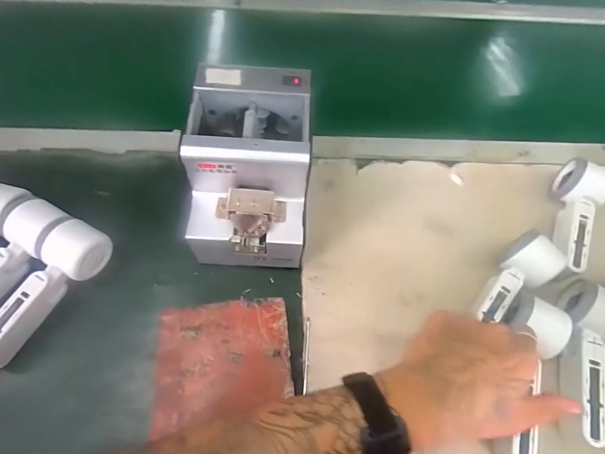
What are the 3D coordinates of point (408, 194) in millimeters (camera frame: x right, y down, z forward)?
(143, -44, 497)

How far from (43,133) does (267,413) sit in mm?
532

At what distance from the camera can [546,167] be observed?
527mm

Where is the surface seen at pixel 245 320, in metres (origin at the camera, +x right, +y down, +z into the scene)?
(-0.059, 0.095, 0.373)

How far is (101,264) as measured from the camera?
41.1cm

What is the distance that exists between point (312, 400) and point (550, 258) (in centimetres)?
32.3

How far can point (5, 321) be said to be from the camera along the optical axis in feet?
1.140

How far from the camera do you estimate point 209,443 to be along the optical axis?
25.0cm

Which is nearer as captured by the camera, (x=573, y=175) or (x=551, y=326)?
(x=551, y=326)

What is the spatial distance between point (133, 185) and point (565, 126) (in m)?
1.584

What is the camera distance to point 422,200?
49.5 cm

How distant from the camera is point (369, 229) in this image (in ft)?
1.556

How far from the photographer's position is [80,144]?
1.922 feet

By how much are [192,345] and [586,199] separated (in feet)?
1.663

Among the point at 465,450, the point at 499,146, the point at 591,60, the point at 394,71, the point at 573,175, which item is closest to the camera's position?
the point at 465,450

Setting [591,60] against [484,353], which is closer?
[484,353]

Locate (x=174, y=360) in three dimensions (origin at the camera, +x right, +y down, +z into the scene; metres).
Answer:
(-0.125, 0.129, 0.352)

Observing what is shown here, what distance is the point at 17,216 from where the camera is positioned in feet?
1.263

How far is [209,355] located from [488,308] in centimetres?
29.5

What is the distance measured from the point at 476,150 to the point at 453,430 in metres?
0.395

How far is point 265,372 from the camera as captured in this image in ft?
1.149

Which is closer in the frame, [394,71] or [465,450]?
[465,450]

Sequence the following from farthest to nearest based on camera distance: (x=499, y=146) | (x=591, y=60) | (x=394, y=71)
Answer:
1. (x=591, y=60)
2. (x=394, y=71)
3. (x=499, y=146)
